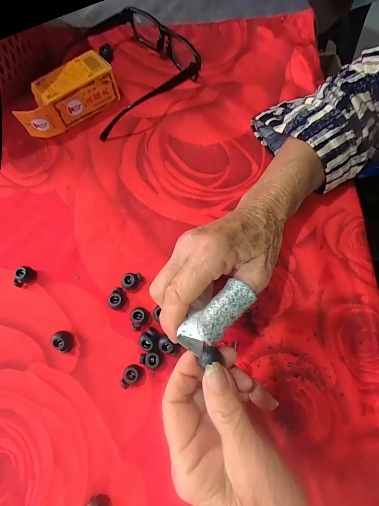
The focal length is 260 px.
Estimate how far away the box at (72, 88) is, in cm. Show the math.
Edges: (19, 122), (112, 69)
Real size ≈ 12.0 cm
Size in pixels = √((112 − 19)² + (122 − 69)²) = 107 px
Depth = focal length × real size / size in pixels = 260 × 12.0 / 107 = 29.2 cm
